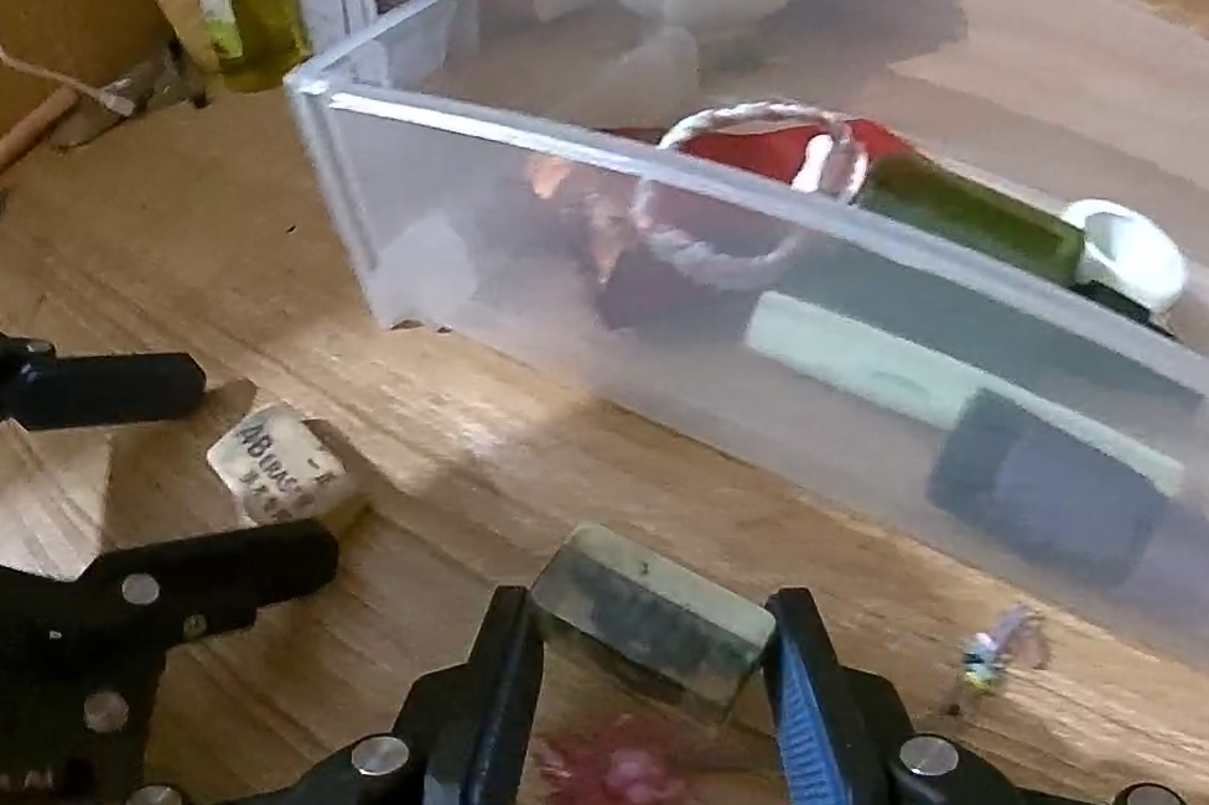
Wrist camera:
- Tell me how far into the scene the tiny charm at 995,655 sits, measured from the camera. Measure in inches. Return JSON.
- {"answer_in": 5.4}
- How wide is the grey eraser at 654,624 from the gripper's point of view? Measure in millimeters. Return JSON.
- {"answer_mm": 19}
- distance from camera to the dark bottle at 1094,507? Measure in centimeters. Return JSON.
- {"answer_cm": 11.7}
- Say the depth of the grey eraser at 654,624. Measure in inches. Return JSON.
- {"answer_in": 4.2}
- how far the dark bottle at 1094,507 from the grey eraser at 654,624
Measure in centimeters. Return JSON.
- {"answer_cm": 7.9}
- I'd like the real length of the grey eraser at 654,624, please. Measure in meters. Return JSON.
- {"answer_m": 0.035}
